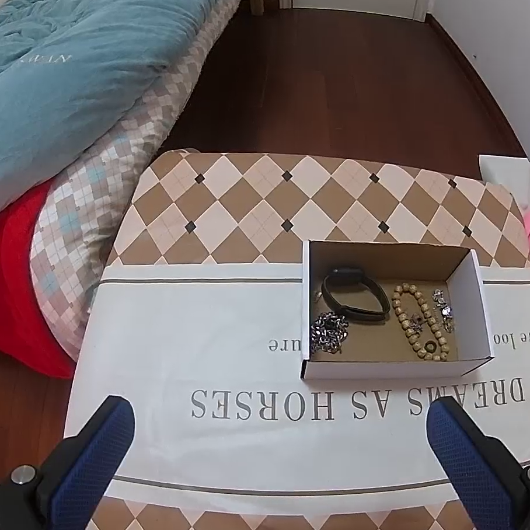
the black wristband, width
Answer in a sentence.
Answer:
In reality, the black wristband is 3.0 inches wide.
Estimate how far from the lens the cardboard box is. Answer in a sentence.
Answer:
The camera is separated from the cardboard box by 14.1 inches.
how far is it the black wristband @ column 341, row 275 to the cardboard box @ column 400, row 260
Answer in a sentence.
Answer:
Taking depth into account, the black wristband @ column 341, row 275 and the cardboard box @ column 400, row 260 are 2.5 inches apart.
